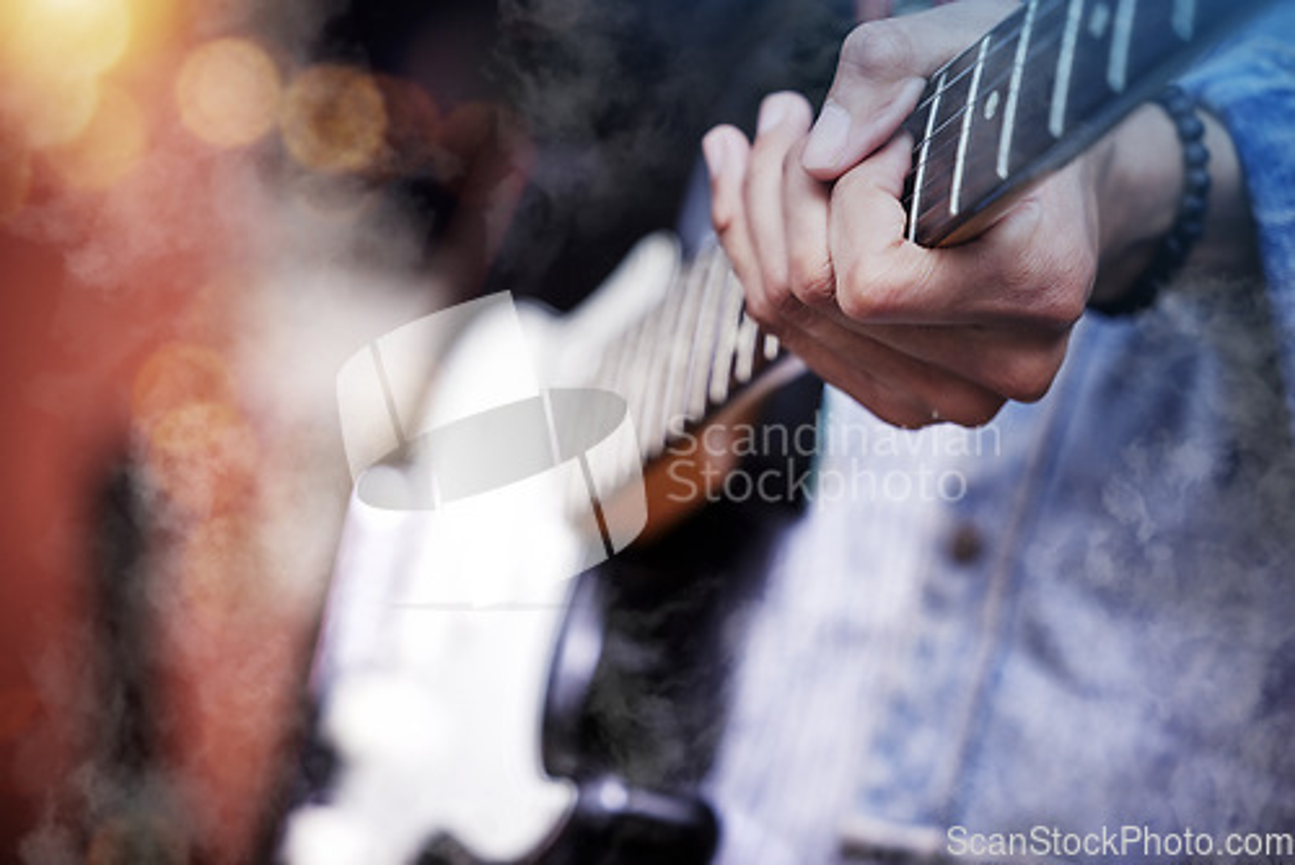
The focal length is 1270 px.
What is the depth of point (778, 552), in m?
0.44
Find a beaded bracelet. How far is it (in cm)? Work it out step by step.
Position in the image: (1187, 211)
Opposite edges: (1143, 309), (1192, 99)
Span in pixels = √((1192 - 1143)² + (309 - 99)²) = 216 px
True span ≈ 6.3 cm
Depth = focal length × true span / span in pixels = 1270 × 6.3 / 216 = 37.0 cm
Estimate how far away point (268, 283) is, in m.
0.51
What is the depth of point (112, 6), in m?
0.51
